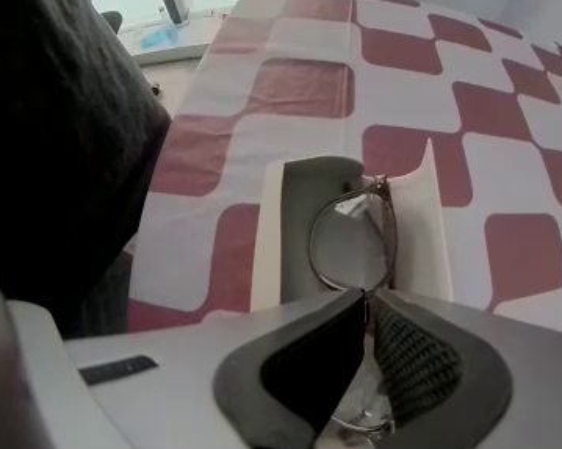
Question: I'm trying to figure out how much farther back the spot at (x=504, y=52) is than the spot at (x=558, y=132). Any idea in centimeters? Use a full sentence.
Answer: The distance from the camera to the spot at (x=504, y=52) exceeds that to the spot at (x=558, y=132) by 3.1cm.

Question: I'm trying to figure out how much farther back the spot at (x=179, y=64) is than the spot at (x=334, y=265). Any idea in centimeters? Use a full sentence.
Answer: The distance from the camera to the spot at (x=179, y=64) exceeds that to the spot at (x=334, y=265) by 111.9cm.

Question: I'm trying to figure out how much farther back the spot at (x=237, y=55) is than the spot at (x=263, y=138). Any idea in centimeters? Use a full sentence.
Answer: The distance from the camera to the spot at (x=237, y=55) exceeds that to the spot at (x=263, y=138) by 2.6cm.

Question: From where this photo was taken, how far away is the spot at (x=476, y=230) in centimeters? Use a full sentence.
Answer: From where the picture was taken, the spot at (x=476, y=230) is about 12.6cm away.

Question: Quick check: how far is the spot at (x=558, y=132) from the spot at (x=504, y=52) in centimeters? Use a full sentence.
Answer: Measured point to point, the spot at (x=558, y=132) and the spot at (x=504, y=52) are 13.1cm apart.

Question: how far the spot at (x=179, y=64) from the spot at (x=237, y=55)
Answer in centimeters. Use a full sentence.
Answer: The spot at (x=179, y=64) and the spot at (x=237, y=55) sit about 143.8cm from each other.

